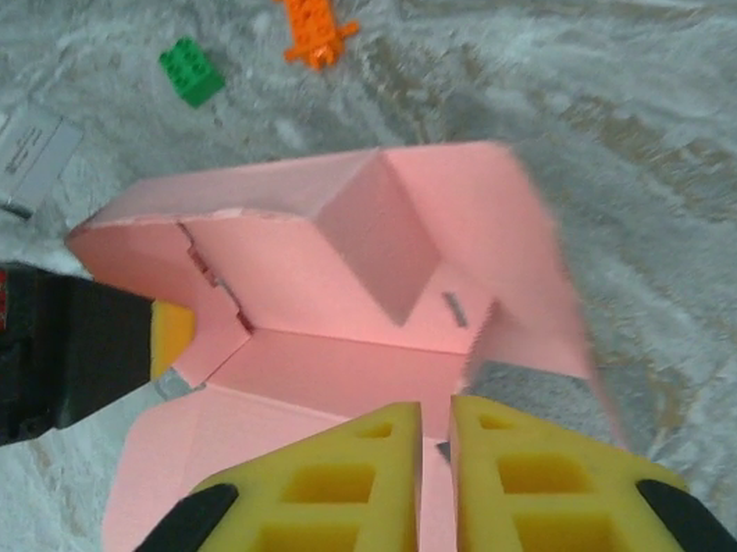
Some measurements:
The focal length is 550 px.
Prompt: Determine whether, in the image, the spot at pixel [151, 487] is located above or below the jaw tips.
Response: below

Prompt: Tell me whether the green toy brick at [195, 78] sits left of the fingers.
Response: yes

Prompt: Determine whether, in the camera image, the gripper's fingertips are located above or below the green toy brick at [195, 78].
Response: below

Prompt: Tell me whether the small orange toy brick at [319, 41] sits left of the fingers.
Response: yes

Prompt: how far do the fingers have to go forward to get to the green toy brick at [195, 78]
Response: about 0.344m

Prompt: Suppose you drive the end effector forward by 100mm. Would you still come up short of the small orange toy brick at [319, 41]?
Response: yes

